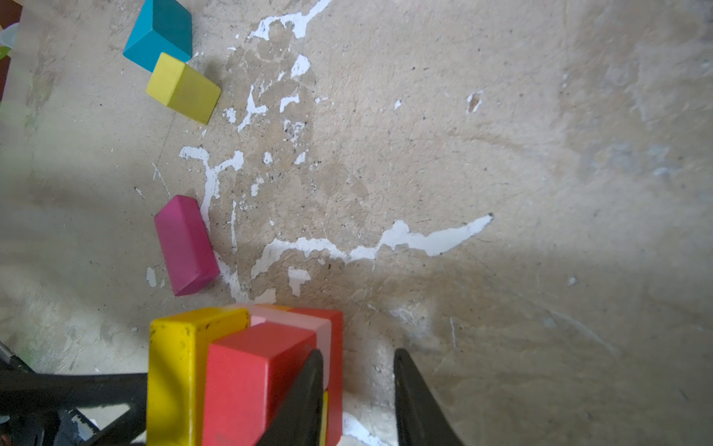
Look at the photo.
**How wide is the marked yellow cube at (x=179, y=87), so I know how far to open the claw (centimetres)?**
about 2.9cm

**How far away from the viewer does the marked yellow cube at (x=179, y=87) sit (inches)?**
about 6.6in

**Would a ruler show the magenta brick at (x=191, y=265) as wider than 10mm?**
yes

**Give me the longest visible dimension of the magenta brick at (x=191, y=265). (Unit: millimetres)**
about 64mm

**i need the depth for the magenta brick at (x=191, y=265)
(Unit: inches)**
about 6.5in

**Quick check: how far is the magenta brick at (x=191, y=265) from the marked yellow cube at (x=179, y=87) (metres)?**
about 0.112m

